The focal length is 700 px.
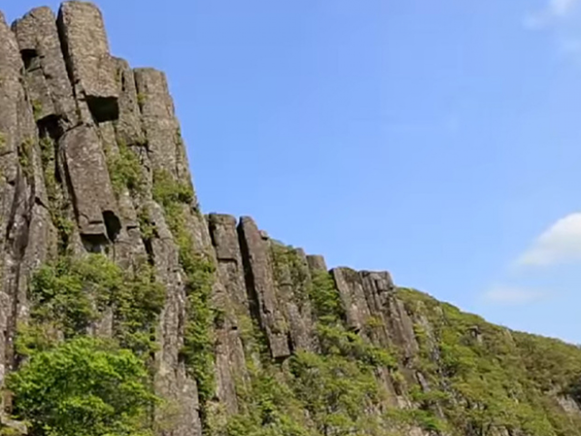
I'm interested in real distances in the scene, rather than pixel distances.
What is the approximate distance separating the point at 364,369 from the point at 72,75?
2823cm

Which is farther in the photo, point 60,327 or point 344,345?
point 344,345

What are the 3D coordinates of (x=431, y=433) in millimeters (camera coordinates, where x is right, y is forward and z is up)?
(10076, 50131, -15433)

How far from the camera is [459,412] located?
5437cm

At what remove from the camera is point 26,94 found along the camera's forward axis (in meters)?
32.4

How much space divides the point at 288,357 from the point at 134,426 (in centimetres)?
2291

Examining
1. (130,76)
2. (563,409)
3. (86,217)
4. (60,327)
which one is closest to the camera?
(60,327)

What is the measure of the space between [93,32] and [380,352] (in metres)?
30.2

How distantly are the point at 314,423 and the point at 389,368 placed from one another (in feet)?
45.1

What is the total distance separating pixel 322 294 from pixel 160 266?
23835 millimetres

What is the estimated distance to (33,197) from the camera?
28.3 metres

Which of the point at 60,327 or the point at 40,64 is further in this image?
the point at 40,64

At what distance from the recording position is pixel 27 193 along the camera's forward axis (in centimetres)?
2801

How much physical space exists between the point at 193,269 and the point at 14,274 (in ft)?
38.2

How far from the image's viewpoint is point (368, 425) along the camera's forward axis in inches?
1603

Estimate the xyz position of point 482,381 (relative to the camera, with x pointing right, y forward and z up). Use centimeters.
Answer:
(1617, 5906, -1376)

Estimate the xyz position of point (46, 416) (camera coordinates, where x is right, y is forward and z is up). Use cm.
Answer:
(-726, 2053, -590)

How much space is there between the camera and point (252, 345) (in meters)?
43.8

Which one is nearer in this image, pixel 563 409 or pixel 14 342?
pixel 14 342

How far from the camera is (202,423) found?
29801 millimetres

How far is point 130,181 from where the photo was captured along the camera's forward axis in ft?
116

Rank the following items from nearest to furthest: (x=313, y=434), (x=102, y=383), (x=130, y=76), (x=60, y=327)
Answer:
1. (x=102, y=383)
2. (x=60, y=327)
3. (x=313, y=434)
4. (x=130, y=76)

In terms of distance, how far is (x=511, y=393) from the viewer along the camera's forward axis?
61.2 metres
